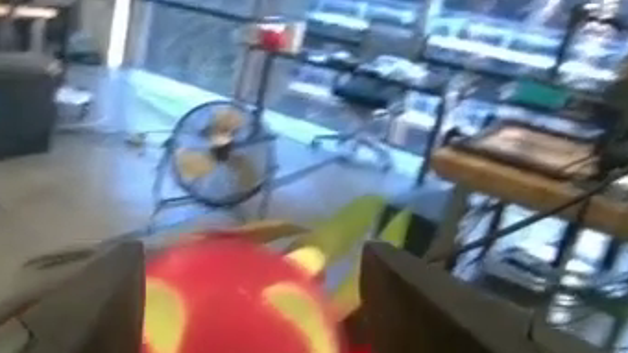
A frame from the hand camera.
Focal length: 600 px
Input: I'm trying to figure out how much farther back point [540, 281] is than point [444, 239]. Any idea? (in meters)
Output: About 0.82 m.
Input: Please tell me whether point [10, 0] or point [460, 95] is farther from the camera.
Output: Point [460, 95].
Input: Depth to point [416, 161], please. (in meters)
Output: About 4.25 m.
Input: From the camera, how far is point [154, 121]? (in meters)
Output: About 4.27 m.
Input: Could you estimate how far point [283, 204] is from the camera? (in meters)
Output: About 3.33 m.
Input: If you measured straight from point [460, 95] to point [540, 281] with a ruler, what would you get? (in meters)
Output: About 1.75 m.
